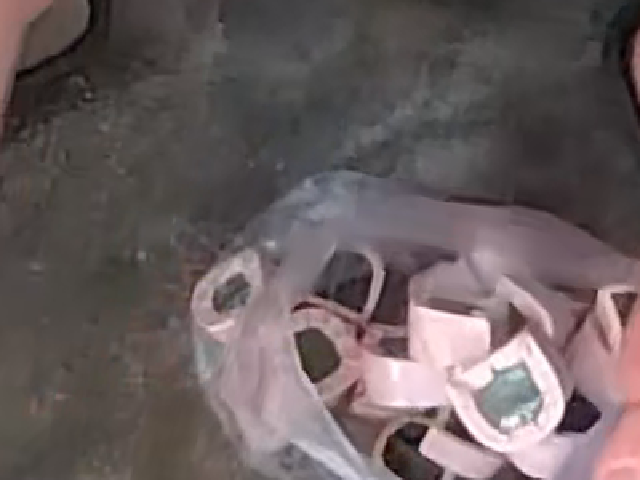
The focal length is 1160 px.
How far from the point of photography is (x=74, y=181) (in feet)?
2.128

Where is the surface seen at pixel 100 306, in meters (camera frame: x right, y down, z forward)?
(-0.121, 0.036, 0.628)

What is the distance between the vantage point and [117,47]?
66.8 centimetres

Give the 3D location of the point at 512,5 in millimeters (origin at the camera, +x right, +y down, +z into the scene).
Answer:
(109, -132, 685)

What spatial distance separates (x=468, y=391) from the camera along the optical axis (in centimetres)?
50.6

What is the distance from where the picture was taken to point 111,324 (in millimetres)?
623

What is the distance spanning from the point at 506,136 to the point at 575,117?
0.125ft

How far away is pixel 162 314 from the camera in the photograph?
623mm

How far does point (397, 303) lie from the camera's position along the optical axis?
0.635m

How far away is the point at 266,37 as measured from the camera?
26.94 inches

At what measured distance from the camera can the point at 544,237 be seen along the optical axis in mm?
535

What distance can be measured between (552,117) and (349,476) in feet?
0.914

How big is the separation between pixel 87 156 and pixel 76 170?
0.034ft

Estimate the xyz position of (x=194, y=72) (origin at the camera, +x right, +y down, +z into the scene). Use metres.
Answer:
(-0.073, -0.095, 0.672)

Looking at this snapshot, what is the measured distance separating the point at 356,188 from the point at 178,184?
0.100m

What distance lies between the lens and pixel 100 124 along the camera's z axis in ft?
2.152

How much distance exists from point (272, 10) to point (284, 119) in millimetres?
68

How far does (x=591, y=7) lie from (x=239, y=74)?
201mm
